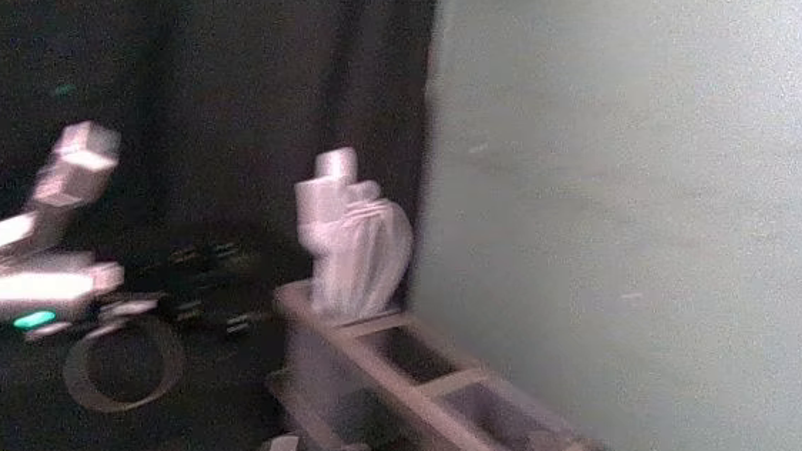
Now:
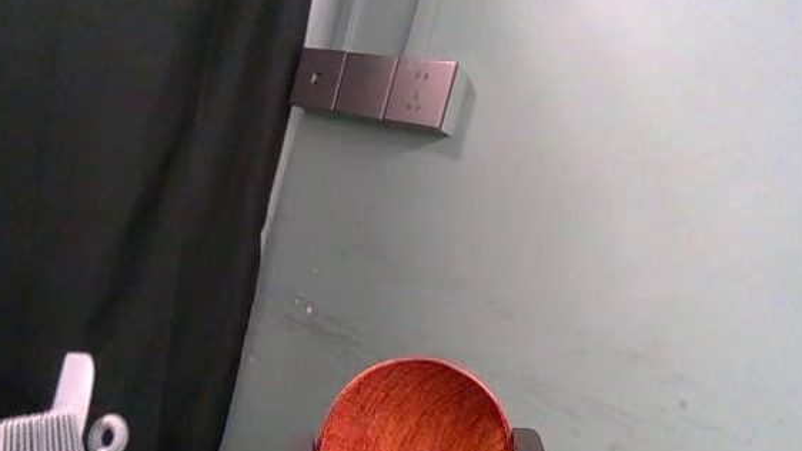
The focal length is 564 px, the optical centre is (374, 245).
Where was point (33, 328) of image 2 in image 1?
[262, 181]
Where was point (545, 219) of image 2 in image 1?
[698, 30]
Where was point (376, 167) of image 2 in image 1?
[527, 7]
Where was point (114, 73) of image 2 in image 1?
out of view
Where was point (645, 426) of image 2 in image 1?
[797, 216]
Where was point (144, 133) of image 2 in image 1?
[322, 8]
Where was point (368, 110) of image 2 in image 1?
out of view
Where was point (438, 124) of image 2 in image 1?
out of view
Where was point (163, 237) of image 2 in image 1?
[347, 98]
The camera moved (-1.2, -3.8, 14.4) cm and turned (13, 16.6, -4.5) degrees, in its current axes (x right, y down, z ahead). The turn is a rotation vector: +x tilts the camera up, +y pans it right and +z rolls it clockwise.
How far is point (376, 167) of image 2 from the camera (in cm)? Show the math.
In image 1: (527, 7)
Lens distortion: small
Corrected for the turn = (527, 7) rotated by (-13, -16.6, 4.5) degrees = (367, 158)
Disparity in x = 367 - 376 = -9 px, too small to triangulate
Depth by eye ~ 81.6 cm
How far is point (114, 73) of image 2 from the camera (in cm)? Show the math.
In image 1: out of view, so can't triangulate
Depth by eye ~ 73.3 cm
